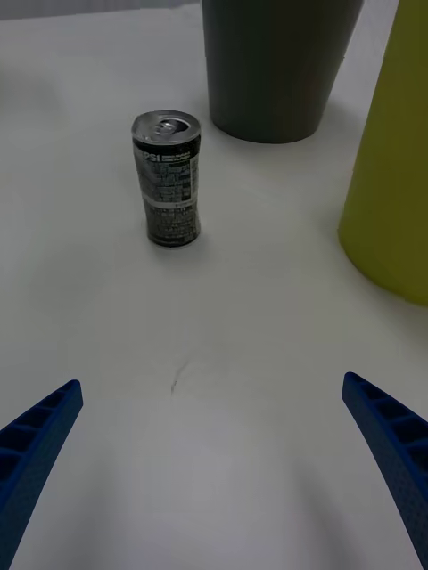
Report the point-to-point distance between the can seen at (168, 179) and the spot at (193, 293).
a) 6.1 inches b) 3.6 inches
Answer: b
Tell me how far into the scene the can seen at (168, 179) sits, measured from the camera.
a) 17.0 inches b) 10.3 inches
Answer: b
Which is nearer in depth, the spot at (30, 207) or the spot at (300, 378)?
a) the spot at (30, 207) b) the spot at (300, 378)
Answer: b
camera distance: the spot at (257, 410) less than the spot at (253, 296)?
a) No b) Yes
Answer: b
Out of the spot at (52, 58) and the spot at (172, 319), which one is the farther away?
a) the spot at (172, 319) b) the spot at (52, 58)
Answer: b
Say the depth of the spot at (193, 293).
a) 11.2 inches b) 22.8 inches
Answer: a
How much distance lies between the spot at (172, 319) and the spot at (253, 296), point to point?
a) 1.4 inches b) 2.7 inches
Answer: b
